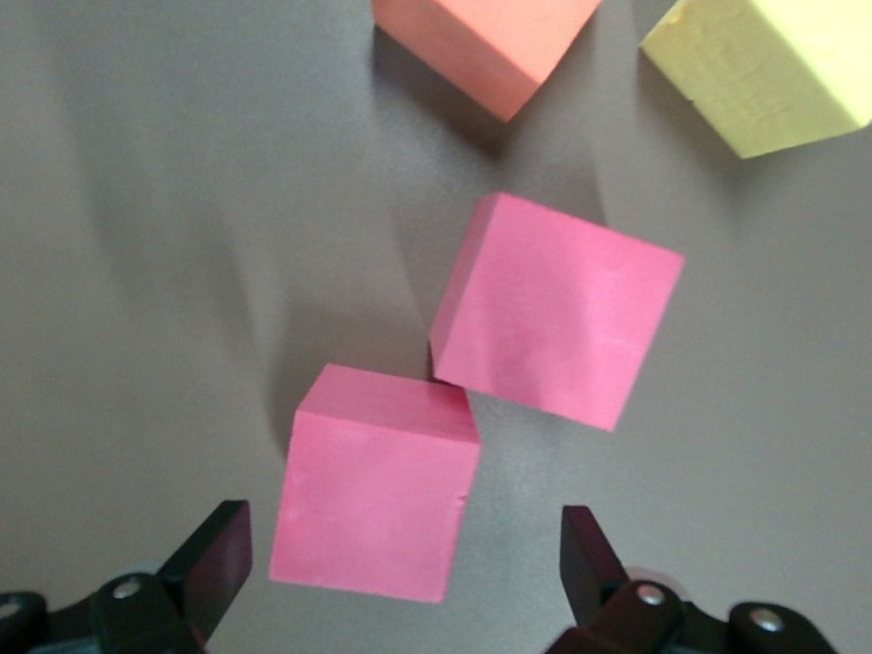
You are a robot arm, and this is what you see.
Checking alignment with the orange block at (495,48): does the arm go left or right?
right

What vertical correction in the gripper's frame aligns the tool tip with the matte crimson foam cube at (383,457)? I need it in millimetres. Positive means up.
22

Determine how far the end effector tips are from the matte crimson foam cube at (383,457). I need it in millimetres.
24

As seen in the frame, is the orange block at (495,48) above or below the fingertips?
above

